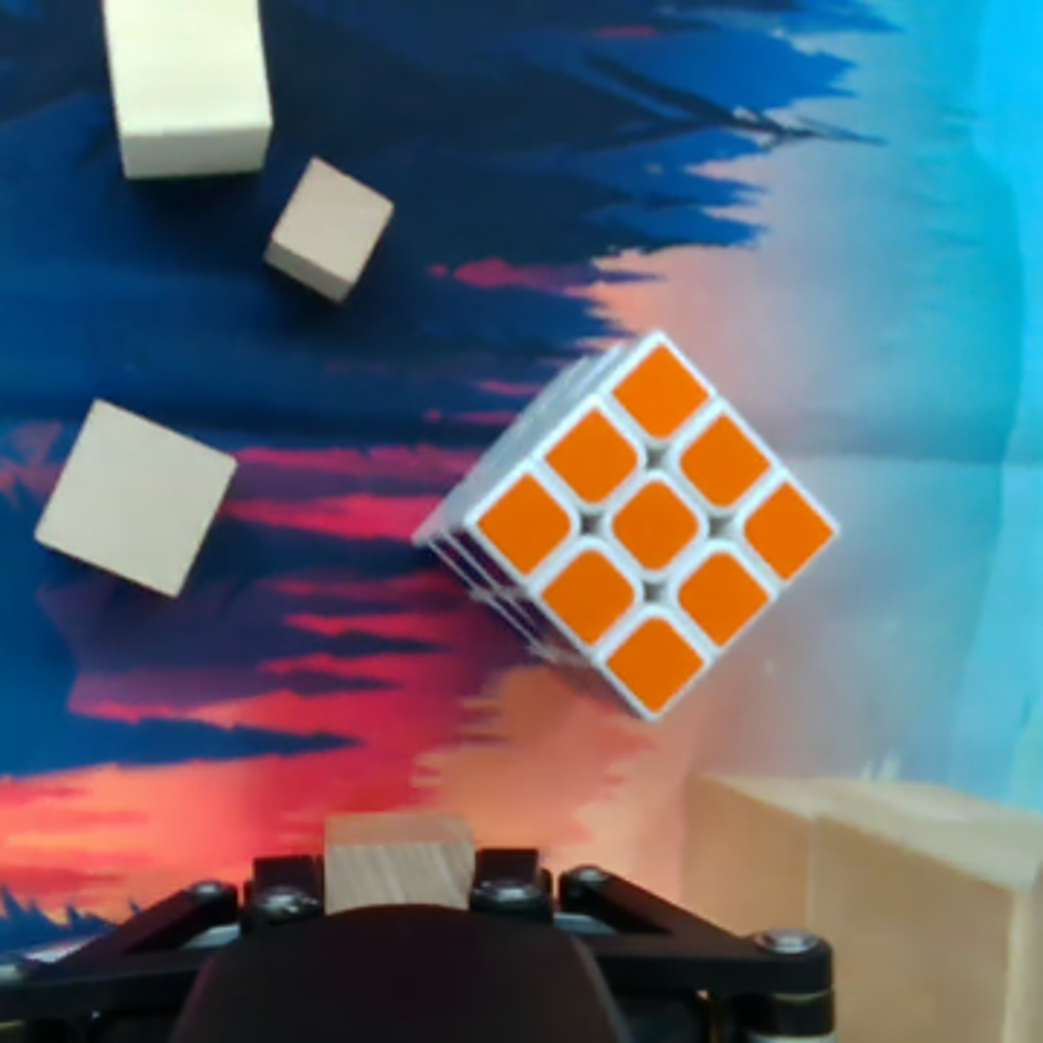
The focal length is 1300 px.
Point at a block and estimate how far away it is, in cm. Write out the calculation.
Location: (140, 491)
Edges: (65, 469), (206, 530)
Span in pixels = √((206 − 65)² + (530 − 469)²) = 154 px
True span ≈ 3.0 cm
Distance = focal length × true span / span in pixels = 1300 × 3.0 / 154 = 25.3 cm
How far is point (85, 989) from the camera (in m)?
0.131
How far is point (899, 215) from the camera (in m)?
0.323
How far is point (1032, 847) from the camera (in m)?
0.221
